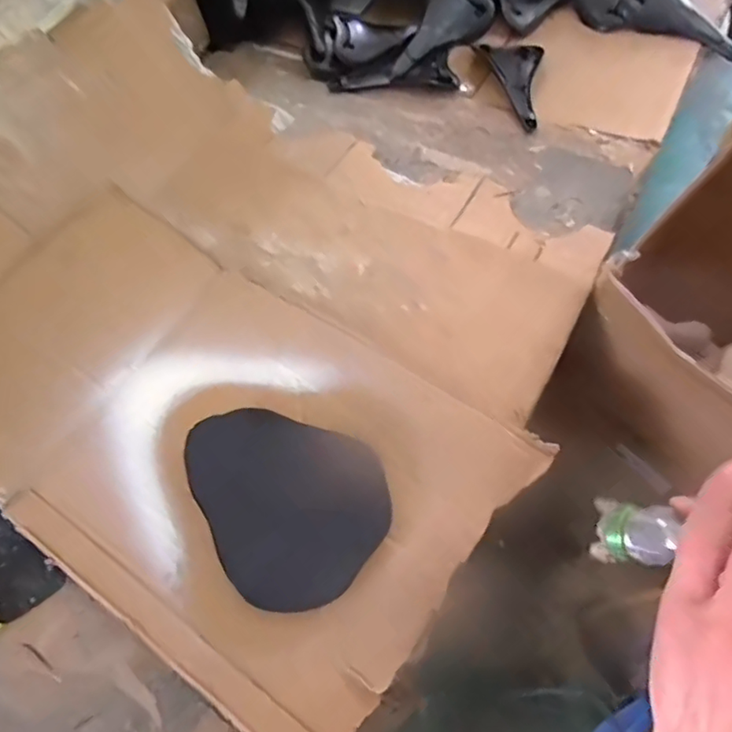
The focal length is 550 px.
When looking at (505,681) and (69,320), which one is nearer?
(69,320)

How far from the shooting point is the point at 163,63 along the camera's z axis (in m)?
0.98

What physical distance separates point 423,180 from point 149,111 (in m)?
0.50

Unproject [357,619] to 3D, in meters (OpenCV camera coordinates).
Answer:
(-0.010, 0.306, 0.667)

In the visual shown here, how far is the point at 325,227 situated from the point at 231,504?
0.47 metres

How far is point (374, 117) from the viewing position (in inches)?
42.83

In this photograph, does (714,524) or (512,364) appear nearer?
(714,524)

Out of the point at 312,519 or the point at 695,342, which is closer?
the point at 312,519

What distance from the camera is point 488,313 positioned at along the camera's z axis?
2.644ft

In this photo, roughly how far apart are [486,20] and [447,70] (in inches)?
5.88

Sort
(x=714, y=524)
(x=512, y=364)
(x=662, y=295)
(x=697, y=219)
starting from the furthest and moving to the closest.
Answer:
(x=662, y=295) > (x=697, y=219) > (x=512, y=364) > (x=714, y=524)

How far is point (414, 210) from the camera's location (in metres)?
0.91

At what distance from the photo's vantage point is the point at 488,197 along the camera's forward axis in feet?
3.04

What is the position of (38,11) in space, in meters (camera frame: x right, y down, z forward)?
(-0.489, -0.530, 0.826)

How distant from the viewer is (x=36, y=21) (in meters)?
0.82

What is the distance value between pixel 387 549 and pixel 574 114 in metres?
0.89

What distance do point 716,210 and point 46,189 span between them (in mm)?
1261

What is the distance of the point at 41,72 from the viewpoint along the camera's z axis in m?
0.84

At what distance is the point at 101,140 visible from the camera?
901mm

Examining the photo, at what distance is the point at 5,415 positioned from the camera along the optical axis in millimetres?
744

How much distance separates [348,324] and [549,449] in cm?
33.3

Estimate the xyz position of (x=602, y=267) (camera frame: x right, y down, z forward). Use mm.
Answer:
(345, -144, 807)

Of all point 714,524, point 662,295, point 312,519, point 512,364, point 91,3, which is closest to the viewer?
point 714,524
